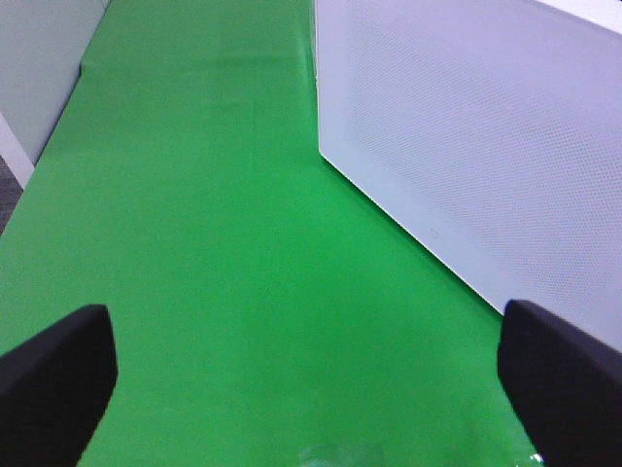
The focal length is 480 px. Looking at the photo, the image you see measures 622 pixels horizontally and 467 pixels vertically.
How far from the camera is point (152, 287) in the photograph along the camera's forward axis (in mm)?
460

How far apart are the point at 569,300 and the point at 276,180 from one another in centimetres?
32.1

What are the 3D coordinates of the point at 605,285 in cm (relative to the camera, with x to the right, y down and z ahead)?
(18.8, 4.6, 30.6)

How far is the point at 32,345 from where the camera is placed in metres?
0.095

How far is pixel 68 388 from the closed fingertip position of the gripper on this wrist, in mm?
54

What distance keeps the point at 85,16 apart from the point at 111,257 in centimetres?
50.0

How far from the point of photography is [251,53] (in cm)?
74.5

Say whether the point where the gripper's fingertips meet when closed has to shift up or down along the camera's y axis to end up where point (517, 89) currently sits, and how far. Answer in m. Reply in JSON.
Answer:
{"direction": "up", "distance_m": 0.107}

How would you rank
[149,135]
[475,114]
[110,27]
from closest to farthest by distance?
1. [475,114]
2. [149,135]
3. [110,27]

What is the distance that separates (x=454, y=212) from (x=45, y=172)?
0.474 m

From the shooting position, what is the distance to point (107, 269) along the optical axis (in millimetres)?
478

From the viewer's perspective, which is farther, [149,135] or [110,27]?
[110,27]

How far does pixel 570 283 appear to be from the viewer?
33.1cm

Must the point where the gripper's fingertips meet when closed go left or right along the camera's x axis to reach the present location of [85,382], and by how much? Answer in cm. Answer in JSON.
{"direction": "left", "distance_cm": 4.9}

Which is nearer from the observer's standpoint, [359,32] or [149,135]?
[359,32]

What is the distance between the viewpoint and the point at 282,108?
64.5 centimetres

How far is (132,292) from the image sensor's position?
457mm

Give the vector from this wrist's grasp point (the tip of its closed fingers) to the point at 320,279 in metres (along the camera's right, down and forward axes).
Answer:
(0.011, 0.032, 0.336)

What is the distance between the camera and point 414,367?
0.394m

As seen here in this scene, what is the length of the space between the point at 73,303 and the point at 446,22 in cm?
39.8

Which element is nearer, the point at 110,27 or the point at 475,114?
the point at 475,114

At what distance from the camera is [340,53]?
0.441m

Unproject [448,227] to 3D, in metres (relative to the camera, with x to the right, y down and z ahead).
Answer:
(0.122, 0.013, 0.420)

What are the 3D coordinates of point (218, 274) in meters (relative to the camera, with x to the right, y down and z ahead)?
(-0.088, 0.061, 0.466)

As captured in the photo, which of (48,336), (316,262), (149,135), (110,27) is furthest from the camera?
(110,27)

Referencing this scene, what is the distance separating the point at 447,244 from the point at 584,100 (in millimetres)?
194

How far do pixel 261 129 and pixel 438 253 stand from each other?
0.936ft
